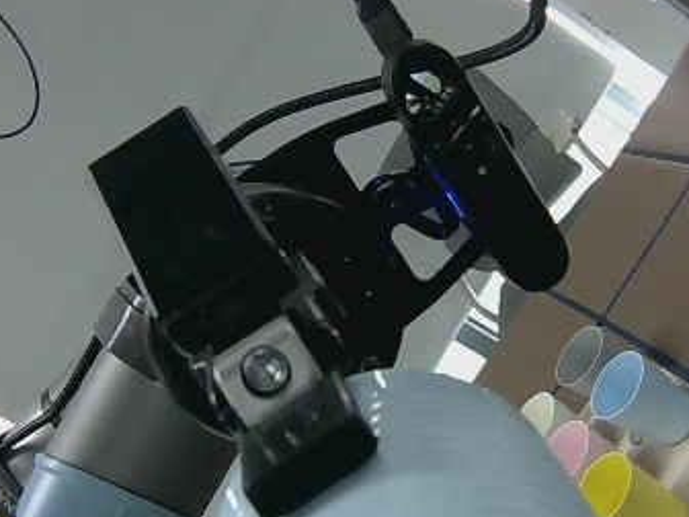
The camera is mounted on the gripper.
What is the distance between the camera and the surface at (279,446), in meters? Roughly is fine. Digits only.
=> 0.14
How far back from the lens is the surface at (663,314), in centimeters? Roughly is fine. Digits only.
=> 110
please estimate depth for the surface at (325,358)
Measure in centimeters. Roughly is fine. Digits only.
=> 18
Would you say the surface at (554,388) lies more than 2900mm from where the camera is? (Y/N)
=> N.
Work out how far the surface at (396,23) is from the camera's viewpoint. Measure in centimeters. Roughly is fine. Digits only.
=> 29
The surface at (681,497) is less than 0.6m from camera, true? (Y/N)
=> N.
